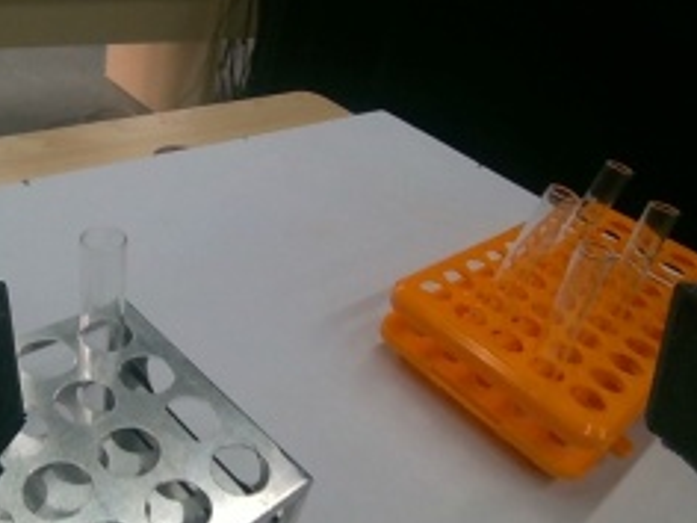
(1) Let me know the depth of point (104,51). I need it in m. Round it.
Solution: 2.30 m.
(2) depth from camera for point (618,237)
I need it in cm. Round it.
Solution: 47 cm.
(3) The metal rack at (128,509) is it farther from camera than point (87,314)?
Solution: No.
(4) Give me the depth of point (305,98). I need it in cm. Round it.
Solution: 73 cm.
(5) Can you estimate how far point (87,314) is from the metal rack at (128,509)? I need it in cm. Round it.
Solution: 7 cm.
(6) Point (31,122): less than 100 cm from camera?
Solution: No.
